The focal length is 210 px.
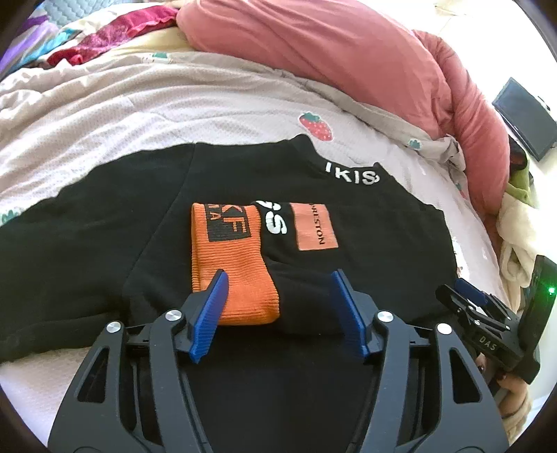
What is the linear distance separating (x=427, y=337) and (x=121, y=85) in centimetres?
38.2

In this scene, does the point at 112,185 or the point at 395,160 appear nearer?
the point at 112,185

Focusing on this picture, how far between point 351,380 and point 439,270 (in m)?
0.20

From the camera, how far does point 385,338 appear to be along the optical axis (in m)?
0.06

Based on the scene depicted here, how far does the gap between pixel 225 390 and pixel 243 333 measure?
0.128 feet

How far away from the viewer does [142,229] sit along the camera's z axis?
122mm

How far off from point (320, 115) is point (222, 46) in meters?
0.26

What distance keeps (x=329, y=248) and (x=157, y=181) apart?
154 mm

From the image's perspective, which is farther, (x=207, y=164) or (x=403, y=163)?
(x=403, y=163)

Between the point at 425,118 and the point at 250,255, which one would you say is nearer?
the point at 250,255

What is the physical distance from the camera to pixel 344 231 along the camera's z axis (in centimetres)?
19.9

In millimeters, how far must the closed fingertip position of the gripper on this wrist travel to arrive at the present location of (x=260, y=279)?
11

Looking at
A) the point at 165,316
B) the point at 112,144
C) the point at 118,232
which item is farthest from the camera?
the point at 112,144

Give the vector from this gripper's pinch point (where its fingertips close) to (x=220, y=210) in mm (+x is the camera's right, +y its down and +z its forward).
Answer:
(-41, -43, 18)

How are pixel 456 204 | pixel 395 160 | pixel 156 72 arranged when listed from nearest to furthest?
pixel 156 72 < pixel 395 160 < pixel 456 204

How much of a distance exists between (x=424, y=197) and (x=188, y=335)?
0.41 metres

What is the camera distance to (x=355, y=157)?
0.983 ft

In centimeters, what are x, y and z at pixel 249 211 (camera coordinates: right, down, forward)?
(-2.2, -0.8, 15.9)

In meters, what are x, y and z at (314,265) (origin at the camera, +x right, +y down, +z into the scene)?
(0.028, 0.034, 0.166)

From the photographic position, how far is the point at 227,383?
0.09 m

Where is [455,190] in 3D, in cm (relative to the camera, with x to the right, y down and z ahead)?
(48.5, -8.7, 43.3)

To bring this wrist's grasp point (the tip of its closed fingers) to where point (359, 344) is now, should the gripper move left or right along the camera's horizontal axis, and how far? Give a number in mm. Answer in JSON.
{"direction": "right", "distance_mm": 30}

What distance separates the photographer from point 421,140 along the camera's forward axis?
38.9cm

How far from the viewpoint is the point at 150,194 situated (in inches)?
5.47

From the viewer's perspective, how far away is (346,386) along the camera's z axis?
11.2cm

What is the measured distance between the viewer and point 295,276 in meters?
0.14

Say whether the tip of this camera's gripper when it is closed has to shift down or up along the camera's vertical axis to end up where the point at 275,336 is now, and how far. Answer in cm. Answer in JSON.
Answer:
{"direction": "down", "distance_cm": 3.8}
